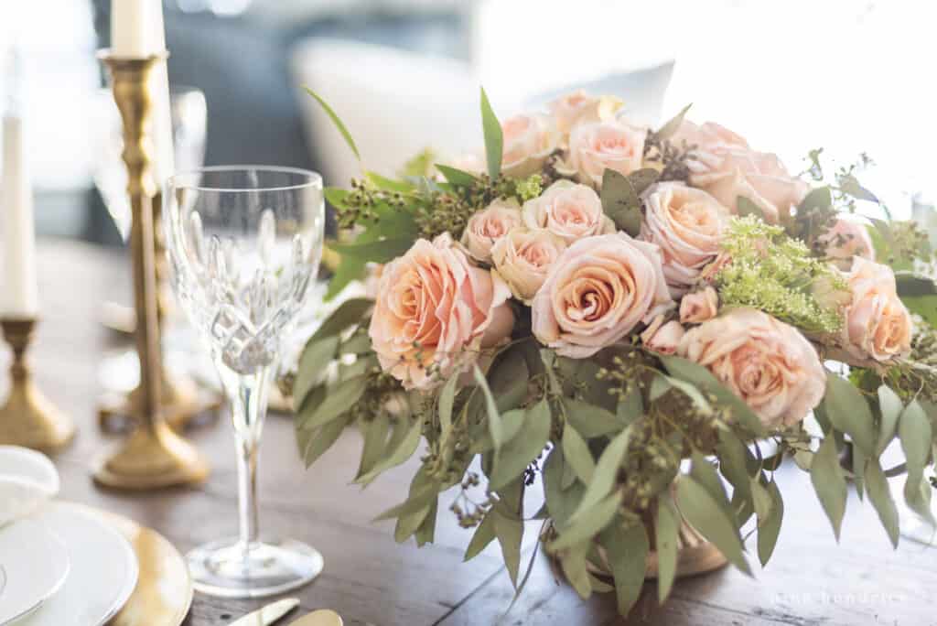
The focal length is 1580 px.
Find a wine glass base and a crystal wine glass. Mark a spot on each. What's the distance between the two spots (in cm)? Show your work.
Wine glass base: pixel (252, 568), depth ≈ 76.8 cm
Crystal wine glass: pixel (245, 330), depth ≈ 76.9 cm
Offset across the image ≈ 11.5 cm
Depth offset = 76.9 − 76.8 = 0.1 cm
Total distance = √(offset across the image² + depth offset²) = √(11.5² + 0.1²) = 11.5 cm
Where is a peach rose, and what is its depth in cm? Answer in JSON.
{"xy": [436, 313], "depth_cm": 69.4}
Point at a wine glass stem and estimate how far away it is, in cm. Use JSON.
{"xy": [249, 447], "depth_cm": 78.1}
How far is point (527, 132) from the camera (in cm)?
77.3
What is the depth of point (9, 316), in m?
0.935
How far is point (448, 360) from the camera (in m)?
0.694
